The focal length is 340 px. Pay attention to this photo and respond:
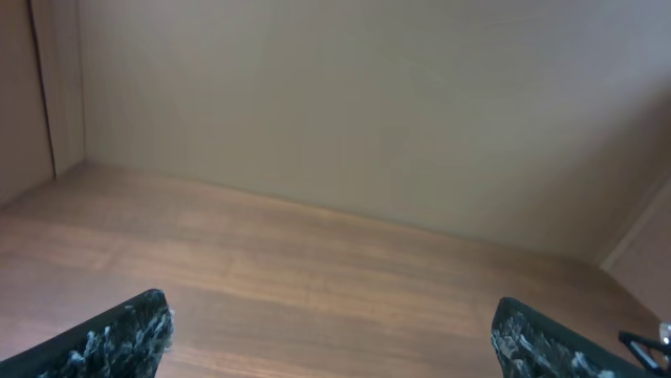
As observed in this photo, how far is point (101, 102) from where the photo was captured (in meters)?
0.841

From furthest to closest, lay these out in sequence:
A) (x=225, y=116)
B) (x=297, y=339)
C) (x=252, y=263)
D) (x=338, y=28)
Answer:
(x=225, y=116) > (x=338, y=28) > (x=252, y=263) > (x=297, y=339)

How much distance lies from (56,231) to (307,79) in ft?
2.010

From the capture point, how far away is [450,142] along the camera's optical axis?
906 millimetres

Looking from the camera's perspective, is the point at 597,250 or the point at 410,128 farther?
the point at 597,250

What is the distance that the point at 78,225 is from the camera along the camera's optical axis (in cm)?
67.9

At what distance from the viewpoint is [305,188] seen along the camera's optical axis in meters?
0.961

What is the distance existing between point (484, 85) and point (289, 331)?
71.9cm

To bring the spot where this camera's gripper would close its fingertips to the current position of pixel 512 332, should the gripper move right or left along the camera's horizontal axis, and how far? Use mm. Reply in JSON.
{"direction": "right", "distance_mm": 46}

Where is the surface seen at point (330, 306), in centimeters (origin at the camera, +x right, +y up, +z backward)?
(-1.1, -22.4, -65.5)

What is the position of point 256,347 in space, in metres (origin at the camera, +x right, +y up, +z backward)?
(-0.127, -0.250, -0.538)

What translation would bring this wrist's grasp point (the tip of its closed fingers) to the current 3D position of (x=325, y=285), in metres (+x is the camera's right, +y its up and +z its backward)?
(-0.021, -0.162, -0.606)

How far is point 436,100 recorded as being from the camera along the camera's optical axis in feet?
2.803

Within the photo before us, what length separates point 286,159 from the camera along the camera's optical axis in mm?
920

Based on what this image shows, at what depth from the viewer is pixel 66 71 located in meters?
0.772

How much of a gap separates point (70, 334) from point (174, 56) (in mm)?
870

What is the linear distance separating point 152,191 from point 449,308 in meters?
0.755

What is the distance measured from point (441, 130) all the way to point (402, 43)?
24.5cm

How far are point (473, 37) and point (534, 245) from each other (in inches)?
26.46

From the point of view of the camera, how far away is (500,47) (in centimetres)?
79.9

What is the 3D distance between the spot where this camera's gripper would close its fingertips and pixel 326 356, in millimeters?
517

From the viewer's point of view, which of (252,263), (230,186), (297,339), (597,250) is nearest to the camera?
(297,339)

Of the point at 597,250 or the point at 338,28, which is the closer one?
the point at 338,28

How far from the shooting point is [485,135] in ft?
2.951

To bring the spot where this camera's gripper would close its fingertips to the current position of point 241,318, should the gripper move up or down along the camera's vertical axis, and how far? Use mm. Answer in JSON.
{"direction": "down", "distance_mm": 186}

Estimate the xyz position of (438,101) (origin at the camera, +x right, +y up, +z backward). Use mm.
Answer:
(258, 223, -856)

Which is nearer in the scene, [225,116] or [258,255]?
[258,255]
